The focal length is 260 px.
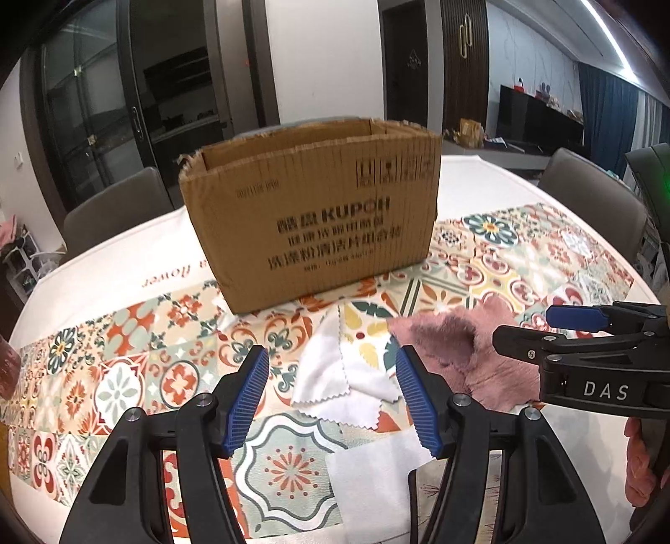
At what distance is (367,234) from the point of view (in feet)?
0.783

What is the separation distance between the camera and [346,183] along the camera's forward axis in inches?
7.75

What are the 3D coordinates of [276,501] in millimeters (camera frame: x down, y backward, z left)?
(155, -132, 40)

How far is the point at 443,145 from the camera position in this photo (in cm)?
214.5

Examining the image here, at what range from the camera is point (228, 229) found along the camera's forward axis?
18.8 cm

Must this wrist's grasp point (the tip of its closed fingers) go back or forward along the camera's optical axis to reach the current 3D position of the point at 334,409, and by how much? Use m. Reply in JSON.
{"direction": "forward", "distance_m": 0.055}

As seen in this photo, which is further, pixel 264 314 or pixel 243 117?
pixel 243 117

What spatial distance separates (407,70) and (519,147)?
5.303ft

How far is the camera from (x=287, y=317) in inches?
10.08

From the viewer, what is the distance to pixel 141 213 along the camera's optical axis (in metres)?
0.494

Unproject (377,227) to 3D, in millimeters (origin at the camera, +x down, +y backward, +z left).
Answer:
(-54, -236, -43)

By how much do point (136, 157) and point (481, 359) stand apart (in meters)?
1.699

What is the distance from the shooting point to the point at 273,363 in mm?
219

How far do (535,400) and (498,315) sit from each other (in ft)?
0.331

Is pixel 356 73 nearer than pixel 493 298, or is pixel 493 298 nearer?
pixel 493 298

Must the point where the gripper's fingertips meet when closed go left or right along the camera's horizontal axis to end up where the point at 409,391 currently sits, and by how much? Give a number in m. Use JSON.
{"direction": "right", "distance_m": 0.032}

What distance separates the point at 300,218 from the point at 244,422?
16.2 cm

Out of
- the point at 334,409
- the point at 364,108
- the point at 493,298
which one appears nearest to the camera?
the point at 334,409

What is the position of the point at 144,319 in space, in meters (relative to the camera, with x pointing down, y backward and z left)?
(0.044, -0.265, 0.241)

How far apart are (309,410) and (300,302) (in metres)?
0.117

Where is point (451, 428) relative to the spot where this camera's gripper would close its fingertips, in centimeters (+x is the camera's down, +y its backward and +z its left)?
(1.1, 6.4, -3.8)

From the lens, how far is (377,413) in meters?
0.179

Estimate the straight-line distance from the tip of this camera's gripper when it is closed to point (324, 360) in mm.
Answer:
82

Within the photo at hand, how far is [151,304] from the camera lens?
0.284 meters

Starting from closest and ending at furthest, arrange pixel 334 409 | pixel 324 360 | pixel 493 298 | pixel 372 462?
pixel 372 462, pixel 334 409, pixel 324 360, pixel 493 298

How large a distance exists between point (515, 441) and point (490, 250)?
0.315 metres

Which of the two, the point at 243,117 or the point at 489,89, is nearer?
the point at 243,117
